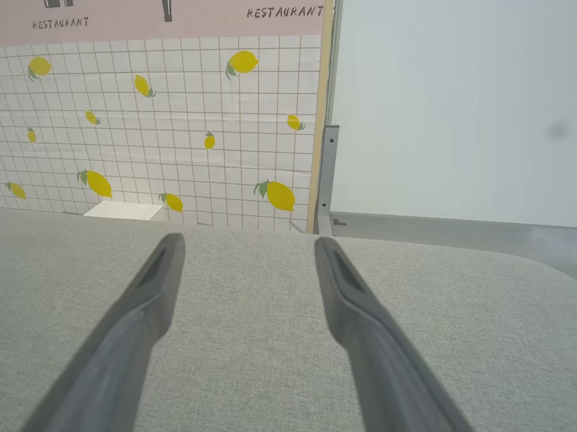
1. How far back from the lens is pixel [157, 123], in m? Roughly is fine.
Around 0.88m.
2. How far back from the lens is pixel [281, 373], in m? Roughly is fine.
Around 0.25m.
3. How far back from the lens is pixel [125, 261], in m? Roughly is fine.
Around 0.37m.
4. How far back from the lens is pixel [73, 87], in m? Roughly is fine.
Around 0.85m.
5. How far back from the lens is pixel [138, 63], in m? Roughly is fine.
Around 0.81m.
